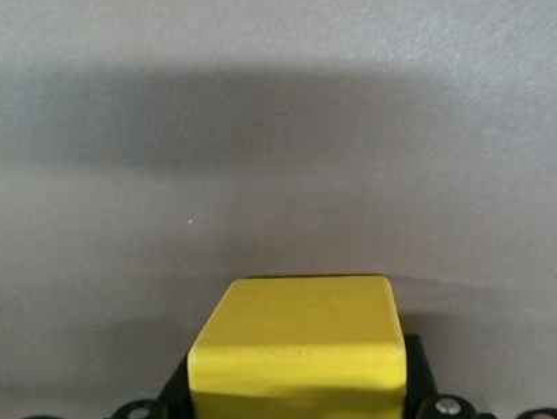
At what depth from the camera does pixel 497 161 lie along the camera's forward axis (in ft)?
0.50

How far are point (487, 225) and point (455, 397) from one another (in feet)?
0.19

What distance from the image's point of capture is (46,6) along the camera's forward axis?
16.4 cm

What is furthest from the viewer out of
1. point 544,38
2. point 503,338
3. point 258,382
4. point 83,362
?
point 83,362

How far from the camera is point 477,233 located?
0.16 meters

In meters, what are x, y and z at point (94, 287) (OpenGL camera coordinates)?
(-0.059, -0.025, -0.182)

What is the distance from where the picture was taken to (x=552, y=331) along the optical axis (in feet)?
0.53

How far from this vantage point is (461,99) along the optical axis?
0.495 ft

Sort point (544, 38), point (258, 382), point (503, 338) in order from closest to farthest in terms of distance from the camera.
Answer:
point (258, 382)
point (544, 38)
point (503, 338)

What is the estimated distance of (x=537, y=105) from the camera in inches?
5.82

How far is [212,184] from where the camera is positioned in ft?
0.55

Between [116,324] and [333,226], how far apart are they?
79 millimetres

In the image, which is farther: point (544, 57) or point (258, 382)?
point (544, 57)

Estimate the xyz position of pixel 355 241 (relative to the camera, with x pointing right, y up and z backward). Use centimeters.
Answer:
(2.4, -1.0, -16.5)

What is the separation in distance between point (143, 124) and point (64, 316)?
2.75 inches

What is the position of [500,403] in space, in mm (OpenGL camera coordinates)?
(73, -64, -170)

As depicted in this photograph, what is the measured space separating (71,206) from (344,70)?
3.81 inches

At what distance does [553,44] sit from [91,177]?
0.15 m

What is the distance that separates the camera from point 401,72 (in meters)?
0.15

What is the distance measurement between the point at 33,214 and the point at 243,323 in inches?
3.37

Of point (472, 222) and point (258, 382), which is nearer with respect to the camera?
point (258, 382)

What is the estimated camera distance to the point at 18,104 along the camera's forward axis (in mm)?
172
